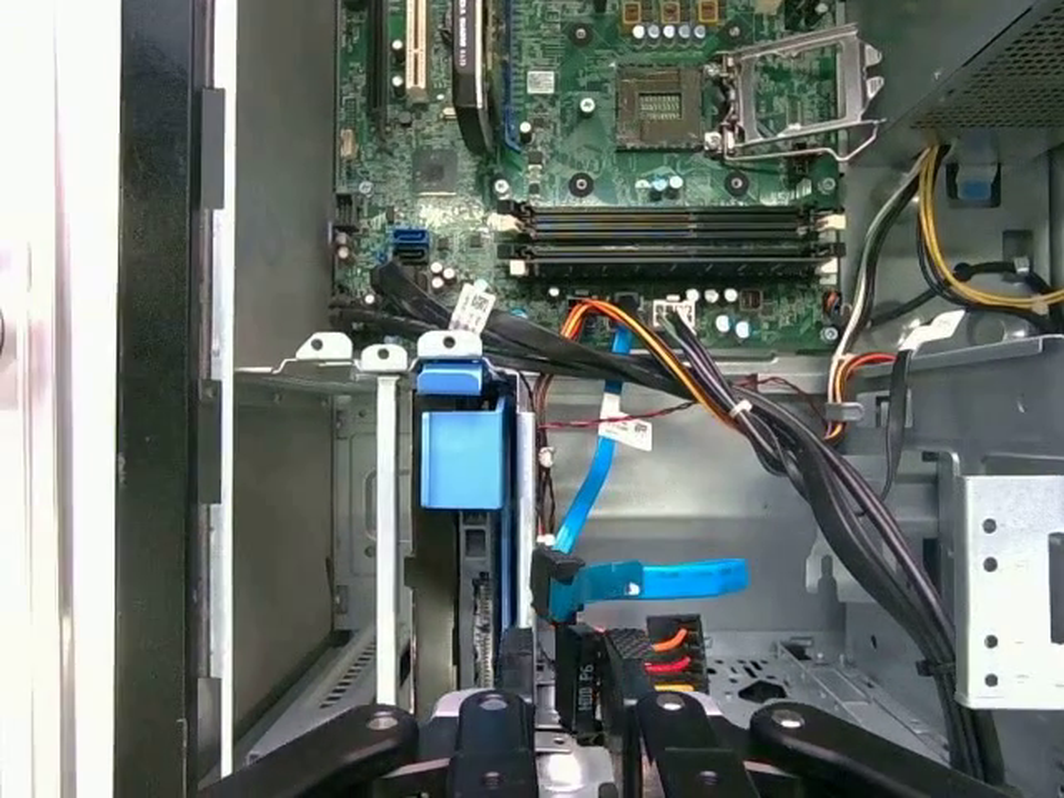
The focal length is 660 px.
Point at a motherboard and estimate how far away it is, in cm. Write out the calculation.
Pixel: (534, 153)
Edges: (336, 177), (840, 177)
Apparent size = 840 - 336 = 504 px
Actual size ≈ 24.8 cm
Depth = focal length · actual size / apparent size = 660 · 24.8 / 504 = 32.5 cm
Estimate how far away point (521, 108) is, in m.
0.325
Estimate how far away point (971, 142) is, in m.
0.303
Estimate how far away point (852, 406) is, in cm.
28.6
